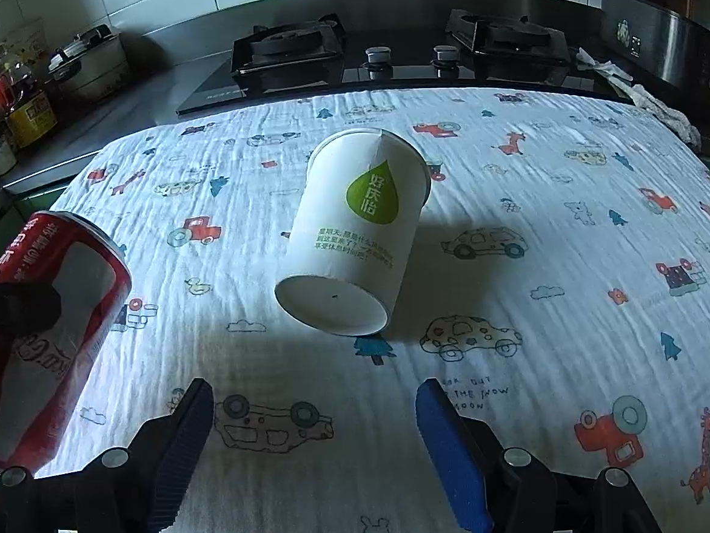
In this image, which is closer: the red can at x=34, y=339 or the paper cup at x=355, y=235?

The red can

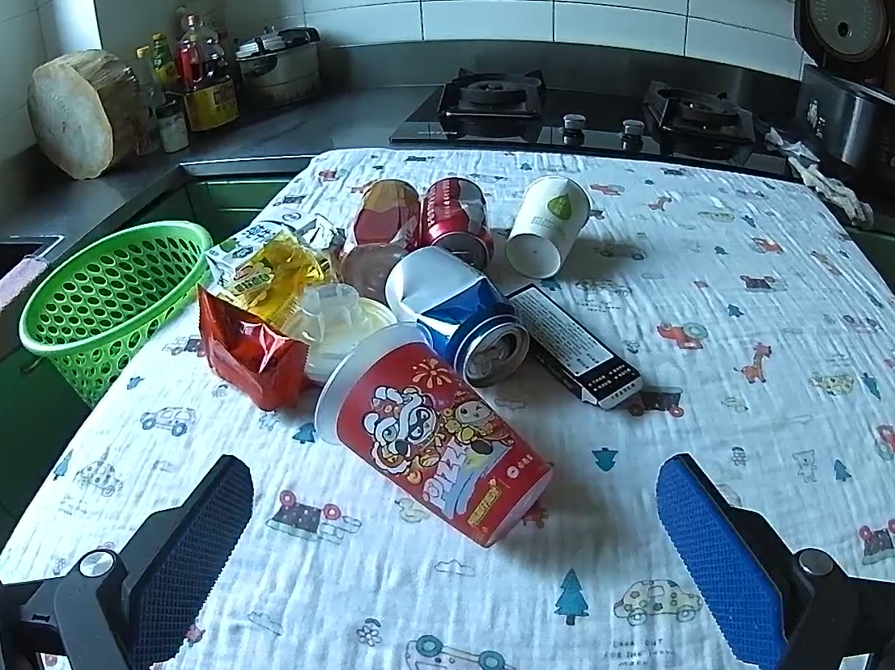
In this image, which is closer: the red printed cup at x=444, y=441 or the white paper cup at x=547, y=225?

The red printed cup

